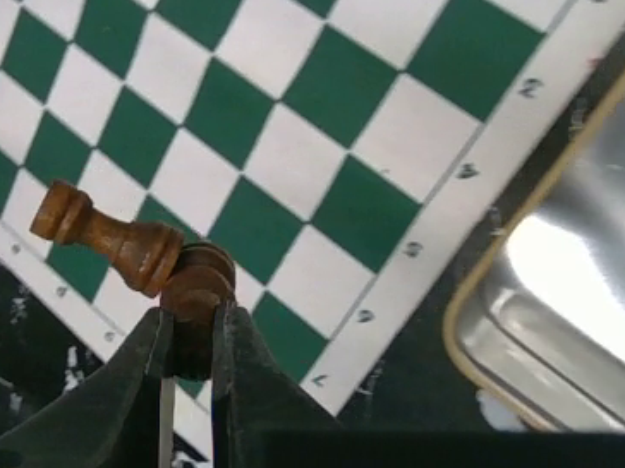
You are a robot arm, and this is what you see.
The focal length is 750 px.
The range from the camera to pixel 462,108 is 279 mm.
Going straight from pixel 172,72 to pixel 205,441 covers 177 mm.
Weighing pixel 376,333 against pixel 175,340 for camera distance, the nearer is pixel 175,340.
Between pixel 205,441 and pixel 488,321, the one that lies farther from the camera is pixel 205,441.
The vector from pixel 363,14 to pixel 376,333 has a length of 127 mm.
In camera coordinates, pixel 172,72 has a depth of 327 mm.
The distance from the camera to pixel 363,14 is 287 mm.
